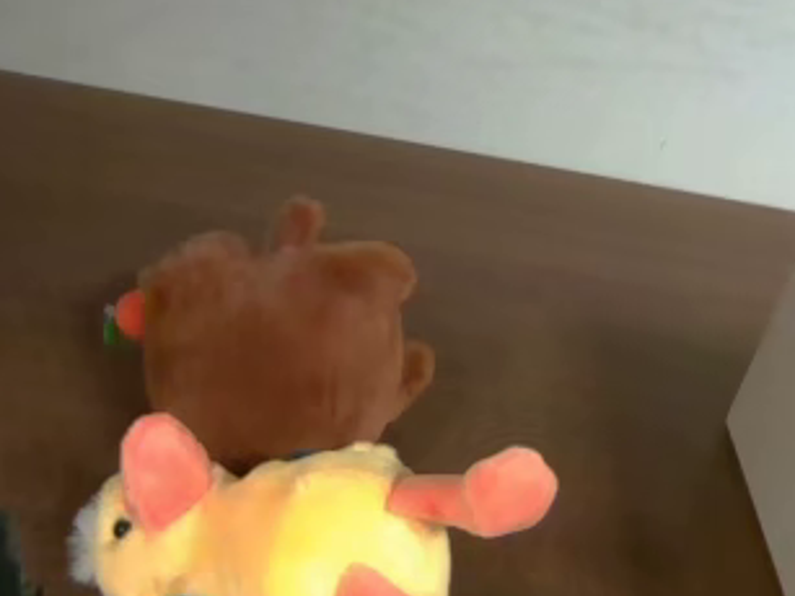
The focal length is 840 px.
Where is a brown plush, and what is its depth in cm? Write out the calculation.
Location: (283, 366)
Opposite edges: (148, 392), (413, 287)
Size in pixels = √((413 − 148)² + (392 − 287)²) = 285 px
Physical size ≈ 10.3 cm
Distance = focal length × physical size / size in pixels = 840 × 10.3 / 285 = 30.4 cm
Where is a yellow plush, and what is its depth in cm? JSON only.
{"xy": [288, 561], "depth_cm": 21.9}
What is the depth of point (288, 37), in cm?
59.6
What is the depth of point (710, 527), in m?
0.341
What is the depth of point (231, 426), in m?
0.289
